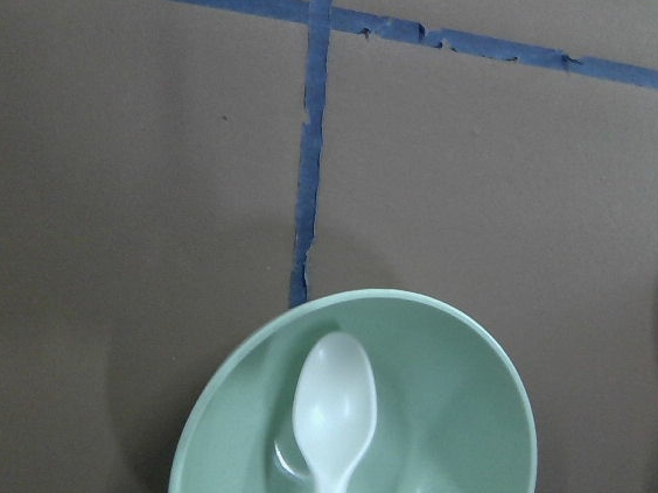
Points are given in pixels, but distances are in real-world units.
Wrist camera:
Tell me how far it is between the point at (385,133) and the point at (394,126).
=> 0.6cm
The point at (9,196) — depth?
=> 20.0cm
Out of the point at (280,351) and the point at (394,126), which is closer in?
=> the point at (280,351)
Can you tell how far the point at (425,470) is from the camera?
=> 23.1cm
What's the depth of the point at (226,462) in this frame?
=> 20.0cm
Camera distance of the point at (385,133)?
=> 24.1cm
